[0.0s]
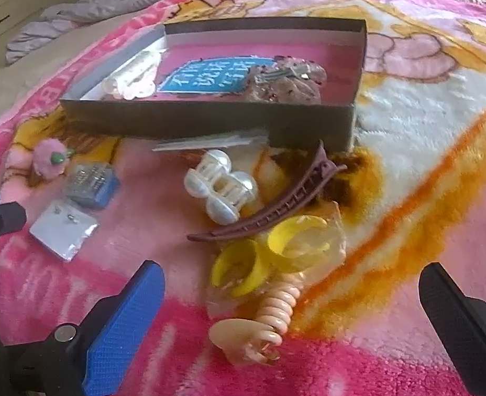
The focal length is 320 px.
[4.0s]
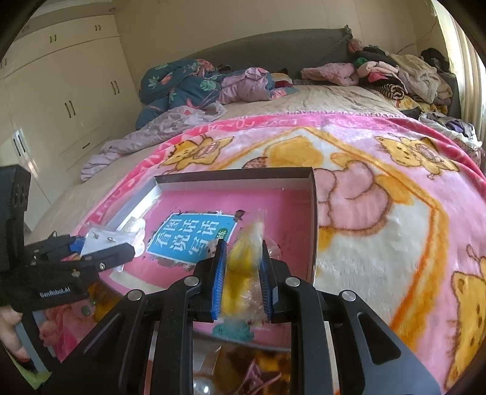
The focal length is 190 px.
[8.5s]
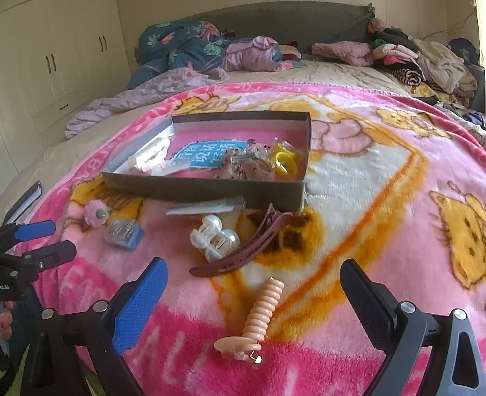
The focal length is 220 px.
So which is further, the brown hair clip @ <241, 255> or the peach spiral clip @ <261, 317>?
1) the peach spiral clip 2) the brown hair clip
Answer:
2
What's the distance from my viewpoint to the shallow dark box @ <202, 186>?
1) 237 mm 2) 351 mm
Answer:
1
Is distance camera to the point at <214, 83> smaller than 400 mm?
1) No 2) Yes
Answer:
1
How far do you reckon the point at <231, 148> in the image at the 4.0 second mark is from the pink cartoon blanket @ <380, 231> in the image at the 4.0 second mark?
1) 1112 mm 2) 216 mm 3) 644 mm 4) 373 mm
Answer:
4
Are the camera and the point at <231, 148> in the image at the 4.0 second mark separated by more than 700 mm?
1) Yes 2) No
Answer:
2
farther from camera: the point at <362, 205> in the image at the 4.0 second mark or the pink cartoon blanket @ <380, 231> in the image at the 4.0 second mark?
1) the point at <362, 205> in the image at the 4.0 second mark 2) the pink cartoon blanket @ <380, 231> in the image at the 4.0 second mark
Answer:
1
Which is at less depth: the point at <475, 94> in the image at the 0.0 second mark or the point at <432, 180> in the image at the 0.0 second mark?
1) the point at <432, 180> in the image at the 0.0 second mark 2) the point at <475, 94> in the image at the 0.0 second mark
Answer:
1
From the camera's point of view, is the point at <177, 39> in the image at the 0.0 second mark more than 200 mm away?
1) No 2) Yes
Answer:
2
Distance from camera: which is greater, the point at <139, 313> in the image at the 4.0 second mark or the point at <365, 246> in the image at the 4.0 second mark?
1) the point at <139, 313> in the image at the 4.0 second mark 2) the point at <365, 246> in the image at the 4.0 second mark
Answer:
2
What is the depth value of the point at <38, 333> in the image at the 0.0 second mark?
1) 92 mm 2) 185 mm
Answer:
2
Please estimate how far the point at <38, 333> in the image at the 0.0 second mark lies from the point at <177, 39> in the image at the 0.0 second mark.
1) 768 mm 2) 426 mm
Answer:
2
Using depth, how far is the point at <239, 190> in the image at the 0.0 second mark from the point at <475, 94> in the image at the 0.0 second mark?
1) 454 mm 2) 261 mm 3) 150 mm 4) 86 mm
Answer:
2
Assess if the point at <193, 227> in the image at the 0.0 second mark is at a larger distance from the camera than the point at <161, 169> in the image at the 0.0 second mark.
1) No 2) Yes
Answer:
1
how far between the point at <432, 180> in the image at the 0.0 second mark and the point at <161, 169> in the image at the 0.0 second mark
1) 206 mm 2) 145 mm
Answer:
1
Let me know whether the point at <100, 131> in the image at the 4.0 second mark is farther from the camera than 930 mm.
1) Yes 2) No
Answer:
1
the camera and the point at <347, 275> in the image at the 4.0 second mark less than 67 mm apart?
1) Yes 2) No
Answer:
2
